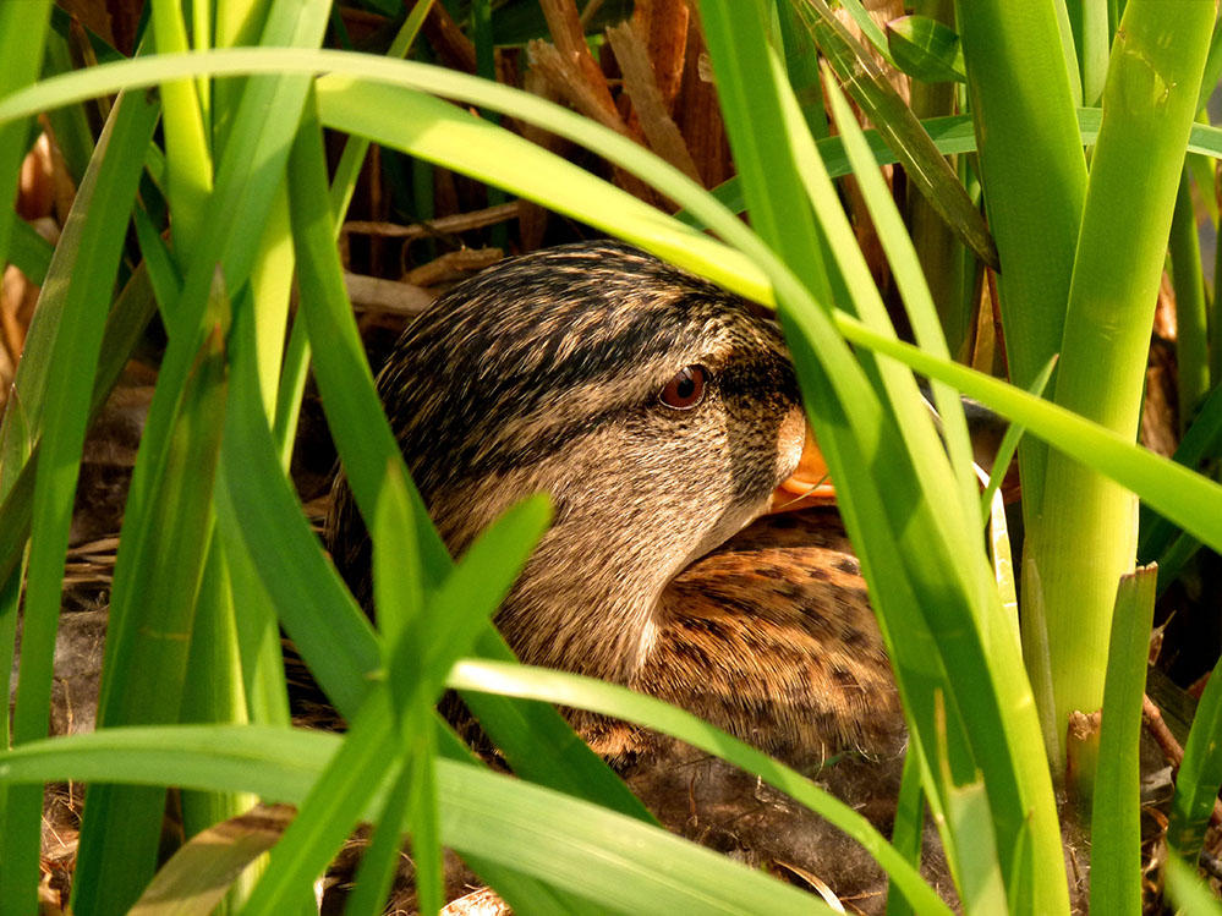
the sunlit grass blade at <915, 316> width (real) (cm): 0.9
camera depth of the green grass blade at <290, 547> (cm): 29.0
object width the green grass blade at <290, 547> (cm): 1.0
camera-to-sunlit grass blade at <915, 316> distance (cm): 29.2
